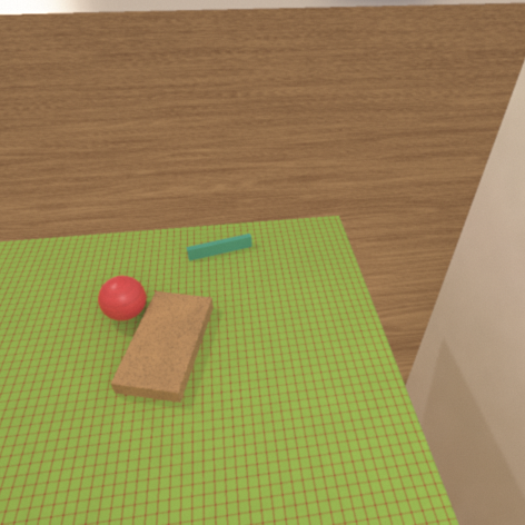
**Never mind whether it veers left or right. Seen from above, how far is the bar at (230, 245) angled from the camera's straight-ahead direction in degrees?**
73°

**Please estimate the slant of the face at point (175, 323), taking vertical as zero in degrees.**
90°

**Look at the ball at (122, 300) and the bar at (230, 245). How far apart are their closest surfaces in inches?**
3.6 in

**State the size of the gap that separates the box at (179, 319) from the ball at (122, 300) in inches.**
0.2 in

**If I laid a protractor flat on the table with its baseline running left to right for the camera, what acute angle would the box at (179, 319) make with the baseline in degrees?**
80°

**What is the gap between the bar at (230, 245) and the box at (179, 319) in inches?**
3.3 in

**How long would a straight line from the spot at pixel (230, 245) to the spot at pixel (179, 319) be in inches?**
6.2 in

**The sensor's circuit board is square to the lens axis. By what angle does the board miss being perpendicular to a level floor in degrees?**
43°

